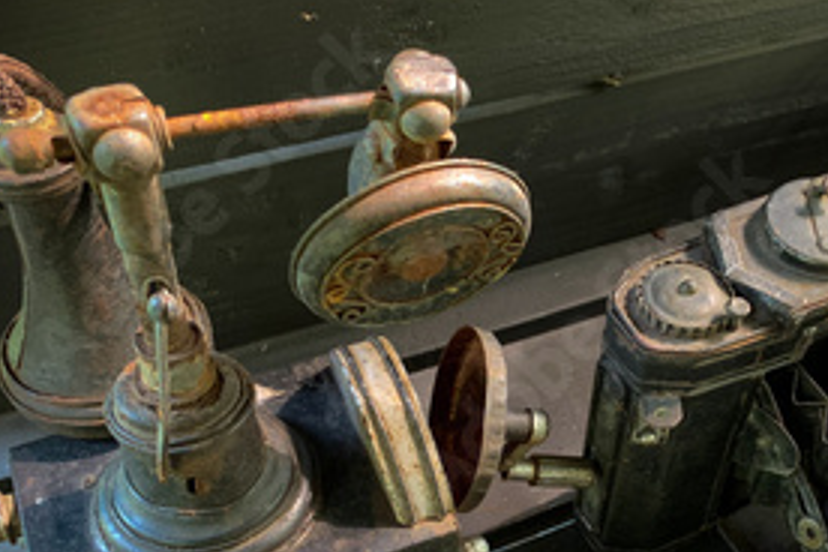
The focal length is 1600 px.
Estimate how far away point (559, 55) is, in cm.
58.4
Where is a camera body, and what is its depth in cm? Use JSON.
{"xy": [784, 316], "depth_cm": 45.6}
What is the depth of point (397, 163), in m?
0.36
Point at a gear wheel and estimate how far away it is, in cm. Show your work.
Location: (685, 301)
Edge pixels: (631, 298), (748, 310)
Size in the image = √((748 − 631)² + (310 − 298)²) = 118 px
Real size ≈ 3.3 cm
Depth = focal length × real size ÷ size in the image = 1600 × 3.3 ÷ 118 = 44.7 cm
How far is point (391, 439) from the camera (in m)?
0.41
